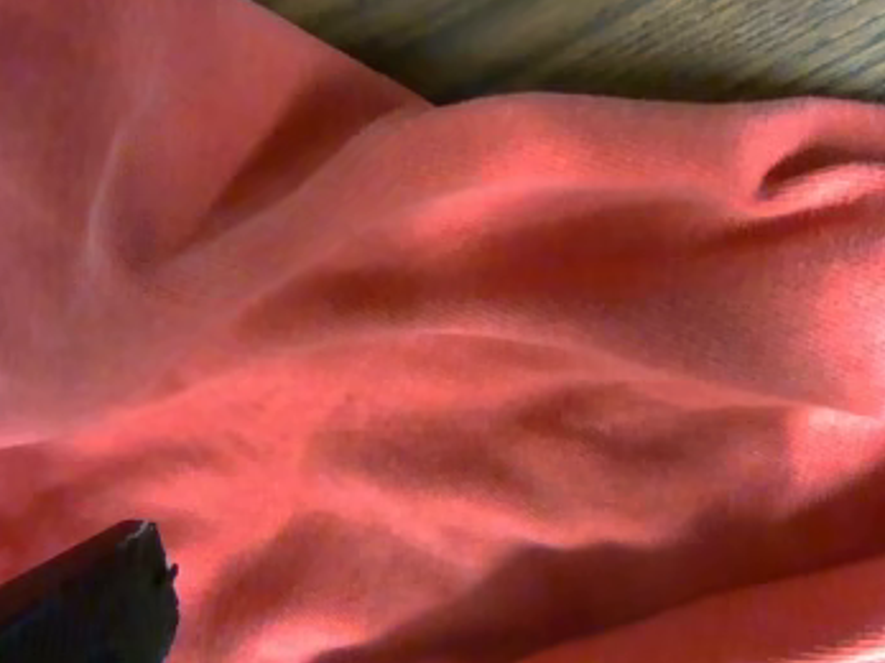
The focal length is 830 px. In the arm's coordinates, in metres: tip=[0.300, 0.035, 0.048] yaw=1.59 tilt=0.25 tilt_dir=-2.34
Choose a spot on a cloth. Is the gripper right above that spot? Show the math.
Cloth: at (567, 383)
Where the gripper would land: (612, 381)
Gap right in the image ≈ -0.008 m
Gap up in the image ≈ -0.001 m
Image right, in the arm's axes = (cos(yaw), sin(yaw)) = (cos(1.59), sin(1.59)) = (-0.019, 1.000)
Image up, in the arm's axes = (-sin(yaw), cos(yaw)) = (-1.000, -0.019)
Move = gap right × image right + gap up × image up = -0.008 × (-0.019, 1.000) + (-0.001) × (-1.000, -0.019) = (0.001, -0.008) m
New position = tip + move = (0.300, 0.035) + (0.001, -0.008) = (0.301, 0.027) m
Distance to move = √(0.001² + (-0.008)²) = 0.008 m
Lined up (within 0.02 m)? 0.008 < 0.02, so yes
